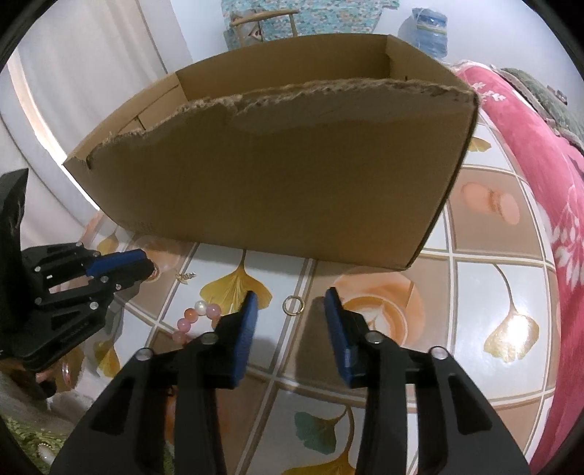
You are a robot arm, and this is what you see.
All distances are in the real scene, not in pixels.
distance pixel (150, 88) to pixel (344, 267): 31.4cm
more remote of pixel (361, 69) and pixel (161, 133): pixel (361, 69)
pixel (150, 88) depth (from camera): 20.1cm
